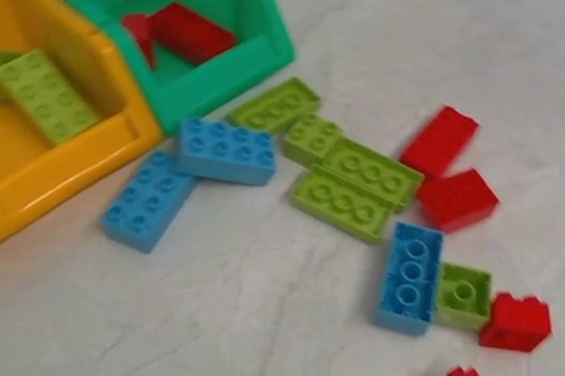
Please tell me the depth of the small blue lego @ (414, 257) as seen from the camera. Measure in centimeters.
34.0 centimeters
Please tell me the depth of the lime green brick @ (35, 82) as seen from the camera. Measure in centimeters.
37.1 centimeters
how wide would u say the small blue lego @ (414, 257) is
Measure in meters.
0.031 meters
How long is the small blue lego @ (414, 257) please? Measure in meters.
0.066 meters
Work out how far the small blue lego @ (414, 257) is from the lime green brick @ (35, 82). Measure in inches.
10.7 inches
